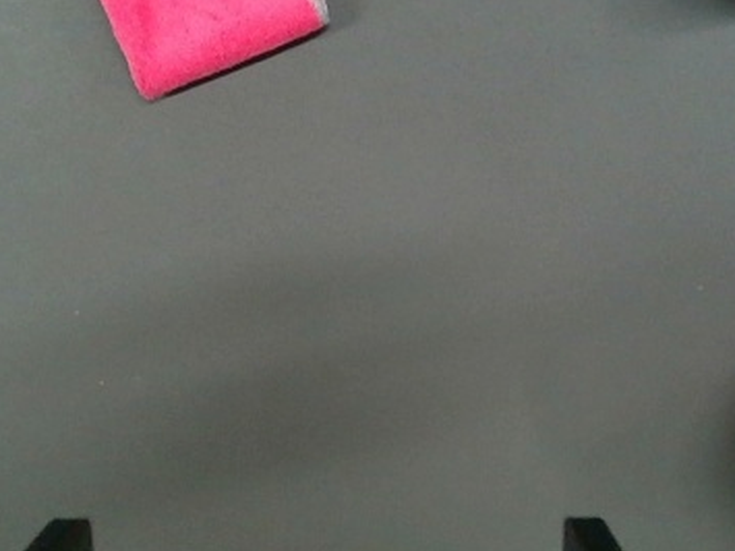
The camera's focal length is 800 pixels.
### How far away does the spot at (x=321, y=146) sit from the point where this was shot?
About 49.5 cm from the camera.

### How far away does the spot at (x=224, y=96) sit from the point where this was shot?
About 48.7 cm from the camera.

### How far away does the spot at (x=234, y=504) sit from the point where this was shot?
About 58.2 cm from the camera.

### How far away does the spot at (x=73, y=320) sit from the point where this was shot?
About 53.9 cm from the camera.

